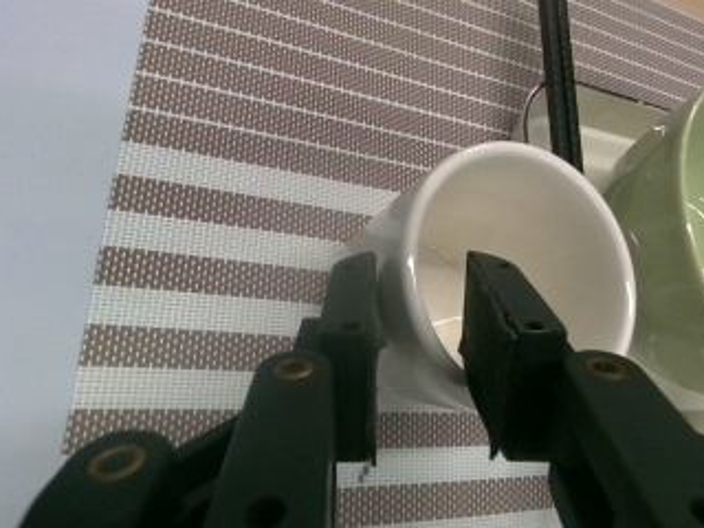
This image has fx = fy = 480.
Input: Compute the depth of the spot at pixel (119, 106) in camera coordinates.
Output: 6.0 inches
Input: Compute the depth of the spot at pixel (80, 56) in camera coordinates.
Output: 6.0 inches
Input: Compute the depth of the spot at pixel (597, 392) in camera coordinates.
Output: 2.5 inches
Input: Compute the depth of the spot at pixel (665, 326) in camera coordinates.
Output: 5.8 inches
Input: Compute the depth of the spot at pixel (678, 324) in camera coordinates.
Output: 5.6 inches
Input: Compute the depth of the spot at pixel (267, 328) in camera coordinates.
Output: 6.0 inches
